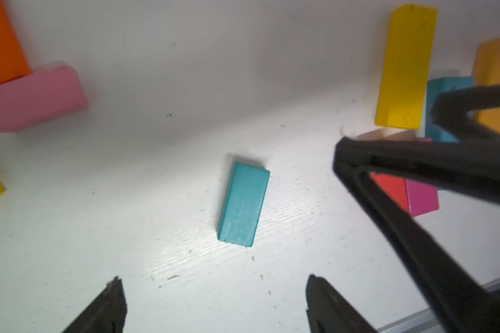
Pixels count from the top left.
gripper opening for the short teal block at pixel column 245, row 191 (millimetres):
28
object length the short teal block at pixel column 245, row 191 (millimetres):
59
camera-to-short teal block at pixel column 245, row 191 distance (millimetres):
184
